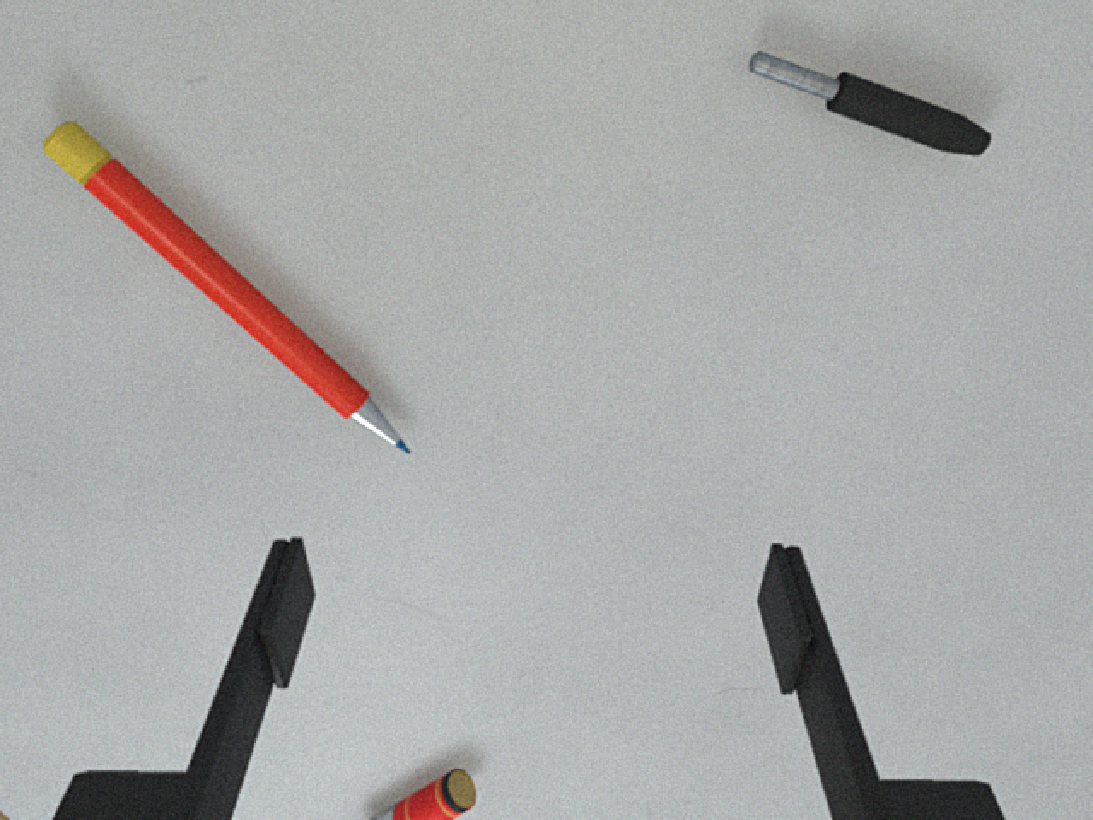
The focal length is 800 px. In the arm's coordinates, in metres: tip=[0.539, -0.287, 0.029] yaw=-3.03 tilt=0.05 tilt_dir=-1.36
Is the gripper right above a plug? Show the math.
Plug: pixel (880, 106)
Where the gripper would land: (541, 353)
Error right in the picture ≈ 0.064 m
Error up in the picture ≈ 0.060 m
Picture right, in the arm's axes = (cos(yaw), sin(yaw)) = (cos(-3.03), sin(-3.03)) = (-0.994, -0.111)
Picture up, in the arm's axes = (-sin(yaw), cos(yaw)) = (0.111, -0.994)
Move = error right * picture right + error up * picture up = 0.064 * (-0.994, -0.111) + 0.060 * (0.111, -0.994) = (-0.057, -0.067) m
Goal = tip + move = (0.539, -0.287) + (-0.057, -0.067) = (0.482, -0.354) m
Distance to move = sqrt((-0.057)^2 + (-0.067)^2) = 0.088 m
Lined up (within 0.02 m)? 0.088 >= 0.02, so no
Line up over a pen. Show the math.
Pen: pixel (212, 275)
Where the gripper would land: (541, 353)
Error right in the picture ≈ -0.072 m
Error up in the picture ≈ 0.022 m
Picture right, in the arm's axes = (cos(yaw), sin(yaw)) = (cos(-3.03), sin(-3.03)) = (-0.994, -0.111)
Picture up, in the arm's axes = (-sin(yaw), cos(yaw)) = (0.111, -0.994)
Move = error right * picture right + error up * picture up = -0.072 * (-0.994, -0.111) + 0.022 * (0.111, -0.994) = (0.074, -0.014) m
Goal = tip + move = (0.539, -0.287) + (0.074, -0.014) = (0.613, -0.301) m
Distance to move = sqrt(0.074^2 + (-0.014)^2) = 0.075 m
Lined up to begin with (within 0.02 m)? 0.075 >= 0.02, so no
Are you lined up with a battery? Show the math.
Battery: pixel (436, 800)
Where the gripper would land: (541, 353)
Error right in the picture ≈ -0.034 m
Error up in the picture ≈ -0.172 m
Picture right, in the arm's axes = (cos(yaw), sin(yaw)) = (cos(-3.03), sin(-3.03)) = (-0.994, -0.111)
Picture up, in the arm's axes = (-sin(yaw), cos(yaw)) = (0.111, -0.994)
Move = error right * picture right + error up * picture up = -0.034 * (-0.994, -0.111) + (-0.172) * (0.111, -0.994) = (0.015, 0.175) m
Goal = tip + move = (0.539, -0.287) + (0.015, 0.175) = (0.554, -0.112) m
Distance to move = sqrt(0.015^2 + 0.175^2) = 0.176 m
Lined up (within 0.02 m)? 0.176 >= 0.02, so no
